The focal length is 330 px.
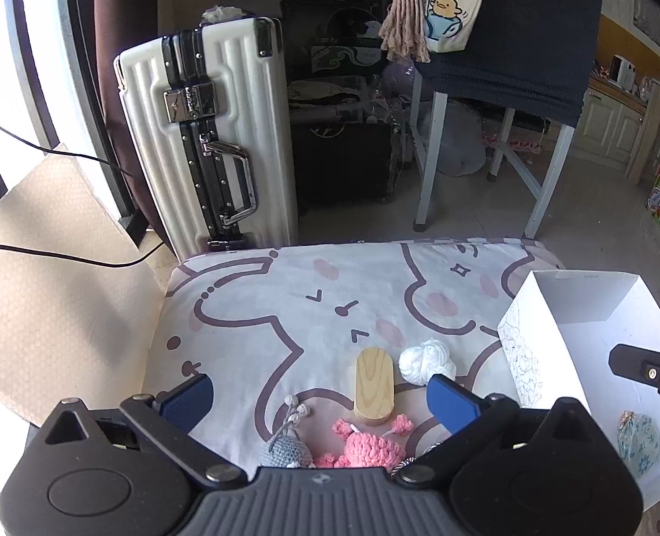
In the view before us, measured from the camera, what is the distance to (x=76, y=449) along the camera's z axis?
5.4 cm

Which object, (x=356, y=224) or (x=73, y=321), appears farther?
(x=356, y=224)

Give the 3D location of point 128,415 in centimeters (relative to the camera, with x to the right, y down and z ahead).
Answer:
(-5.7, 4.0, 7.5)

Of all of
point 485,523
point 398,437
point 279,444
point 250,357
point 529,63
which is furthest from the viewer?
point 529,63

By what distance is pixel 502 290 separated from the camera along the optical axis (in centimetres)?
46.9

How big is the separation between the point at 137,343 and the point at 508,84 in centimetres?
77.4

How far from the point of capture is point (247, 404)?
34.9 centimetres

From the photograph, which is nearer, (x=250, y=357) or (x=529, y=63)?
(x=250, y=357)

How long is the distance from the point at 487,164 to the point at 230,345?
1.071 m

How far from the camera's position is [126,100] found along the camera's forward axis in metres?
0.349

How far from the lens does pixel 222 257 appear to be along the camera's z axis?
51.0 centimetres

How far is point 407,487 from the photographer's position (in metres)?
0.057

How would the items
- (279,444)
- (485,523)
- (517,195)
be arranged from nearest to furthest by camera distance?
(485,523) < (279,444) < (517,195)

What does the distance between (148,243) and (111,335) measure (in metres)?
0.343

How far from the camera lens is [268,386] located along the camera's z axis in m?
0.365

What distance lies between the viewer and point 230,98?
378mm

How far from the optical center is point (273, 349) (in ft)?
1.314

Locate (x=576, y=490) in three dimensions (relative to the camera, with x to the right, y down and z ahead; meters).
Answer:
(0.053, 0.044, 0.044)

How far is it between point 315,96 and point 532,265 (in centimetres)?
69.8

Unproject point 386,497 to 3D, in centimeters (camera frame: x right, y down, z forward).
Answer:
(1.1, 4.3, 5.2)

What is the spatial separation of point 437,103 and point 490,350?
480mm

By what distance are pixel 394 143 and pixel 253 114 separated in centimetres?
47.0

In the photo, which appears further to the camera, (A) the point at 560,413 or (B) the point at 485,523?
(A) the point at 560,413
